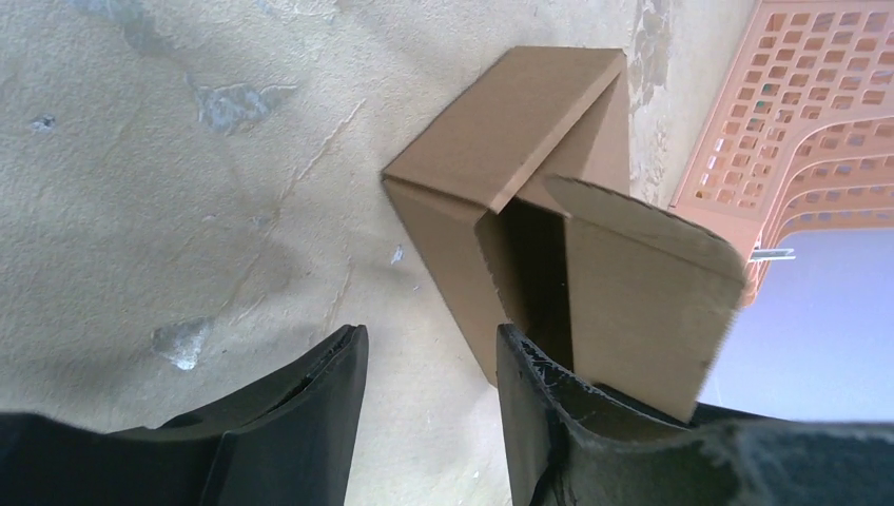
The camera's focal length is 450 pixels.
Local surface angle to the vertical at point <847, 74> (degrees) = 1
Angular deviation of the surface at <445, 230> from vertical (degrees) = 1
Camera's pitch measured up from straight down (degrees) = 53
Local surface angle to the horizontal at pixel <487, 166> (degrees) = 89
